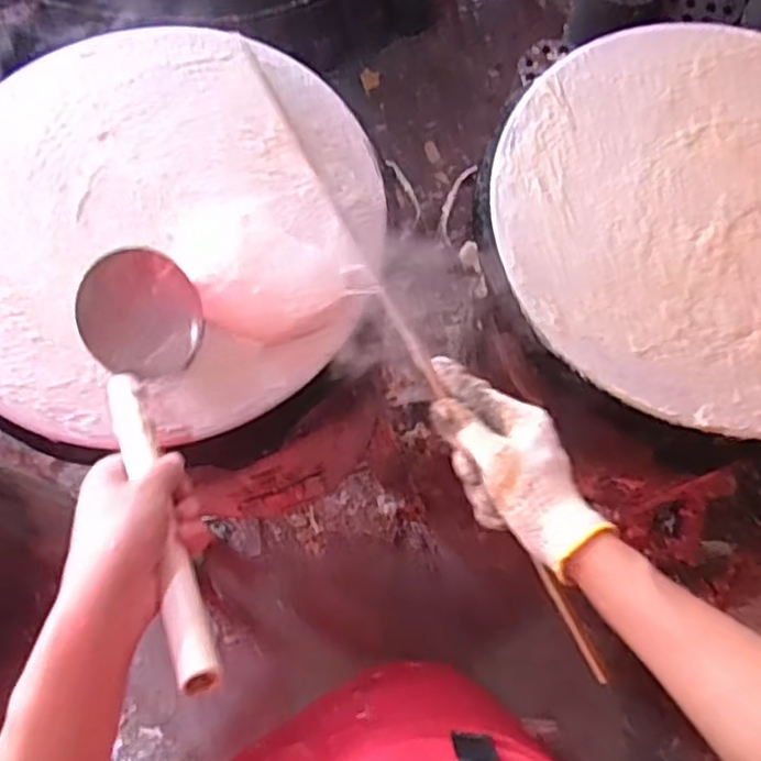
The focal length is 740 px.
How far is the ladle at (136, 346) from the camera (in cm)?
46.3
